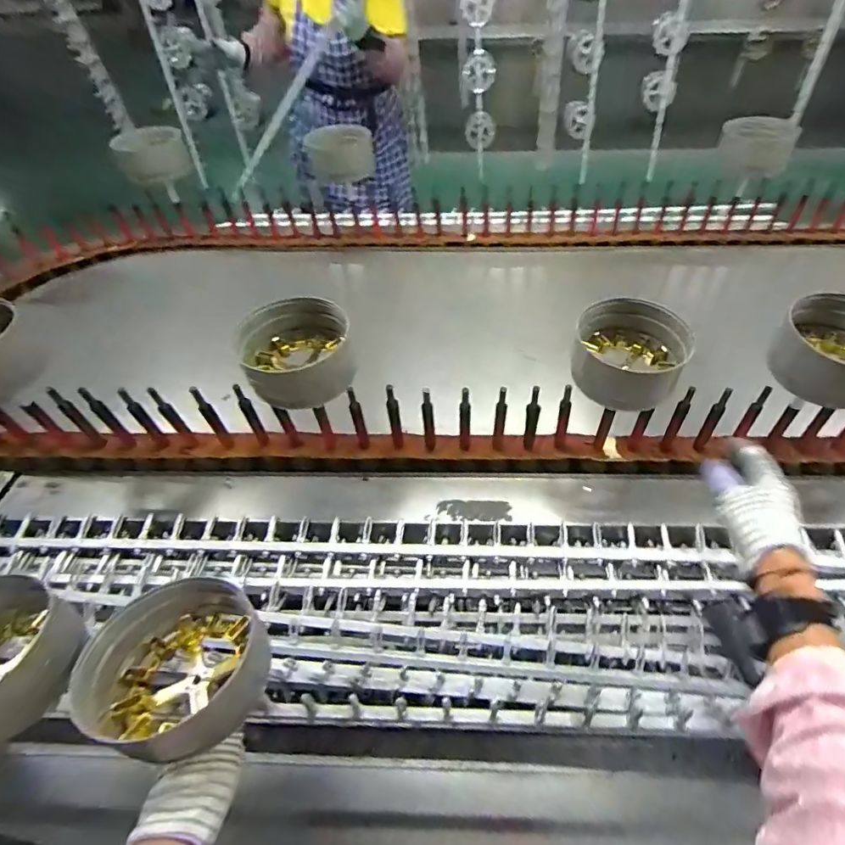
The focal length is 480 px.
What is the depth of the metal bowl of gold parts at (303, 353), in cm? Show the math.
Endpoints: (237, 355), (354, 355)
True size ≈ 14.9 cm
Size in the image = 354 - 237 = 117 px
Depth = focal length × true size / size in the image = 480 × 14.9 / 117 = 61.1 cm
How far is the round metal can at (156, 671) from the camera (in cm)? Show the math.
Endpoints: (73, 669), (270, 669)
True size ≈ 17.9 cm
Size in the image = 270 - 73 = 197 px
Depth = focal length × true size / size in the image = 480 × 17.9 / 197 = 43.6 cm
